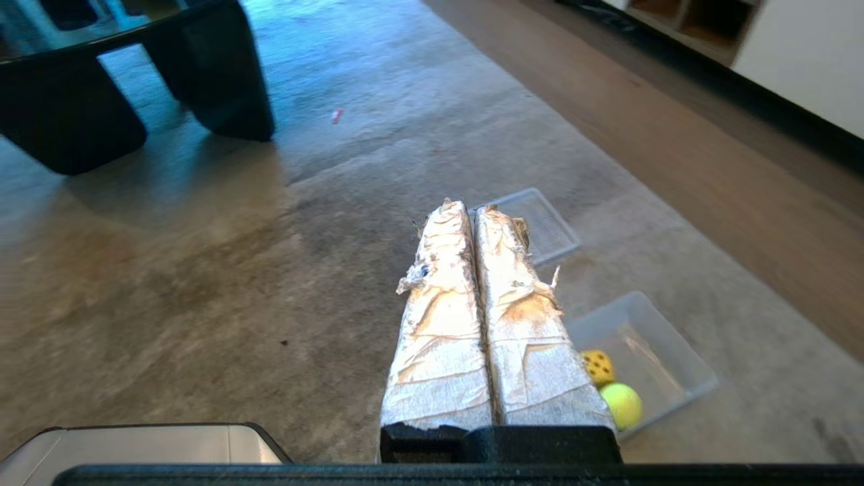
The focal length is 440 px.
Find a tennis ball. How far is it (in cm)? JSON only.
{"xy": [619, 395], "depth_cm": 64.2}
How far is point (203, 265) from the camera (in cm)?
91.6
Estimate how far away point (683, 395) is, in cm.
69.4
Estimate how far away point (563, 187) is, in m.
0.991
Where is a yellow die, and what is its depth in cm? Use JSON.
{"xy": [598, 363], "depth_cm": 68.0}
